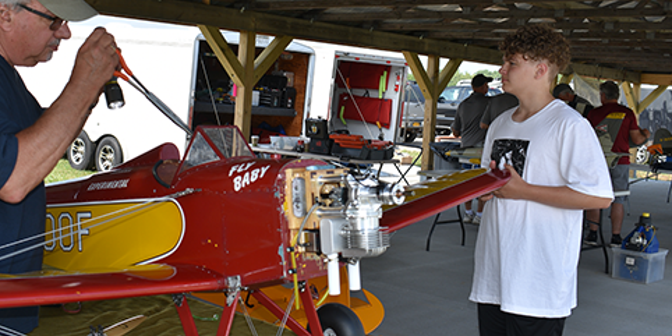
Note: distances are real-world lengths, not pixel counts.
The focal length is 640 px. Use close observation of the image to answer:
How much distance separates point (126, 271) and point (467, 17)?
8.42 meters

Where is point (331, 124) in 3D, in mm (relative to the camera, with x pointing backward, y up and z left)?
(-12890, 875, 101)

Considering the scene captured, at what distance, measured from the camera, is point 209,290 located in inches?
106

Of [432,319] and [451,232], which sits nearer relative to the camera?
[432,319]

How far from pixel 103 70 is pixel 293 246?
126 cm

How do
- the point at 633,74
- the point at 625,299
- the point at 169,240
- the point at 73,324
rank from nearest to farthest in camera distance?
the point at 169,240, the point at 73,324, the point at 625,299, the point at 633,74

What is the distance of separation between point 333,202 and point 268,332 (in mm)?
1588

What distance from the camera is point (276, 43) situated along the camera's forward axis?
10022 mm

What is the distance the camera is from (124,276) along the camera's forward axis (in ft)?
8.00

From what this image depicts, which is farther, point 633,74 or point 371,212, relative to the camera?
point 633,74

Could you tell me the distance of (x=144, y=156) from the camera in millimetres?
3601

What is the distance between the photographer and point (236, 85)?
9.58 meters

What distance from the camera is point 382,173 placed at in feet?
43.6

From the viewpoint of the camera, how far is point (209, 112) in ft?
37.1

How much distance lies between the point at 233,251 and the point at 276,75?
9.36 m

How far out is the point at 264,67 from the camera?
32.2 ft

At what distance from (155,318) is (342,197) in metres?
2.08

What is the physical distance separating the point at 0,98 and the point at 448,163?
293 inches

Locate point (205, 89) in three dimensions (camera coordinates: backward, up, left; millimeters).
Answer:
(-11407, 1411, 2356)

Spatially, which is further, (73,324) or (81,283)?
(73,324)

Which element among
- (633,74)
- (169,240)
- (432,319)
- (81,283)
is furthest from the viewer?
(633,74)

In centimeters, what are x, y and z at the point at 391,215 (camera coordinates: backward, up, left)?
(-270, -20, -23)

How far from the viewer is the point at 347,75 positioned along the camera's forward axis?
13658mm
